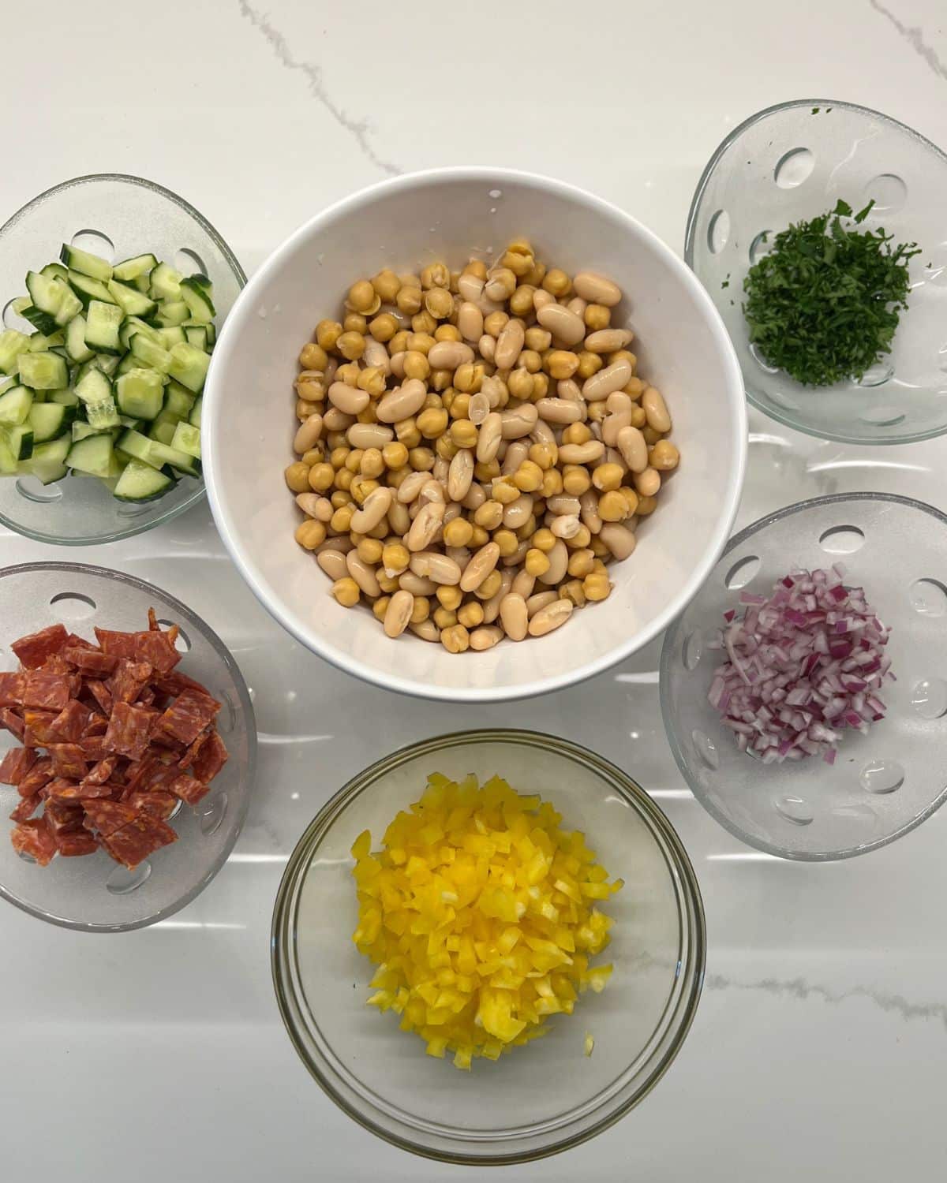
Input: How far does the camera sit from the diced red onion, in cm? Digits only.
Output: 48.5
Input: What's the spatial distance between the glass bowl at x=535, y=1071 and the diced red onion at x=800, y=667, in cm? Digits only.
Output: 18.8
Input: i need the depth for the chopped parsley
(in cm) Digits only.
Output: 48.5
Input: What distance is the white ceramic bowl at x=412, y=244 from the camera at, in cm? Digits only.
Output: 46.5
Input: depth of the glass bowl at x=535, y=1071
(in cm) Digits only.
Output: 50.6
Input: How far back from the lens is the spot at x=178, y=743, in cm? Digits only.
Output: 47.6
